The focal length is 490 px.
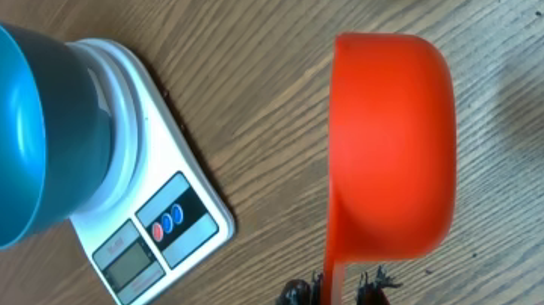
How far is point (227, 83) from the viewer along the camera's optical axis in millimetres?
375

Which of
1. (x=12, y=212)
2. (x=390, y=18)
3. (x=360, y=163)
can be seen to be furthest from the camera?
(x=12, y=212)

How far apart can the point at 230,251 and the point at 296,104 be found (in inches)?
5.08

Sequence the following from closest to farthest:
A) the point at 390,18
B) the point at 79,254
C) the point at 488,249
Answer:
the point at 488,249 → the point at 390,18 → the point at 79,254

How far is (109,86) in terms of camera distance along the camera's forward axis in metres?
0.39

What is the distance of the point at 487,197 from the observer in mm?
266

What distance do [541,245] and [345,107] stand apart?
0.711ft

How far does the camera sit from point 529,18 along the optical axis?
0.24 m

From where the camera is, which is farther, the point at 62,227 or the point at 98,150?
the point at 62,227

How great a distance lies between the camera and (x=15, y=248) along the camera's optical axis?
0.58 m

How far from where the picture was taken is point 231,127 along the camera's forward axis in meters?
0.38

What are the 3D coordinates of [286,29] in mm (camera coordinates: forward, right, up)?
(338, 11, 85)

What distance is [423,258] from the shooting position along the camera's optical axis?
0.29 metres

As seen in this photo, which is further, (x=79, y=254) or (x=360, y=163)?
(x=79, y=254)

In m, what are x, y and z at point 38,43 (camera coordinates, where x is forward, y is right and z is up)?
(0.360, -0.157, 0.076)

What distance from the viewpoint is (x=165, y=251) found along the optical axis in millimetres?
408

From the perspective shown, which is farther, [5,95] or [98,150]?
[5,95]

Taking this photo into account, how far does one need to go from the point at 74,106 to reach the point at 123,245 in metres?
0.13

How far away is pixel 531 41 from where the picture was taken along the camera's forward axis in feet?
0.80

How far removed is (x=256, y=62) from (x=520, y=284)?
226 millimetres

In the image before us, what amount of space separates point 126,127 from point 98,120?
2.1 centimetres

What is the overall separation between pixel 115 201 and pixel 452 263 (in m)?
0.27

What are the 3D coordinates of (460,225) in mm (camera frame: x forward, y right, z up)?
(278, 111, -44)
